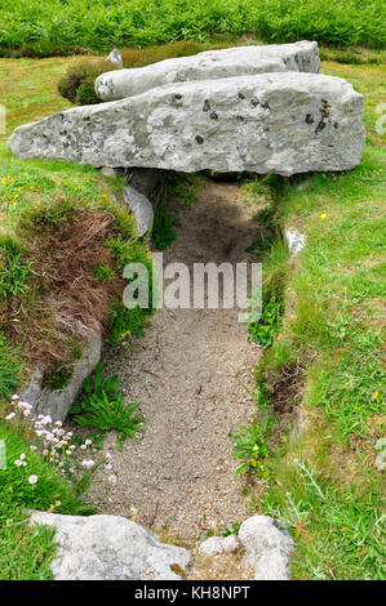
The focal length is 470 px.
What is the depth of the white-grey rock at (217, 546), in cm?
354.7
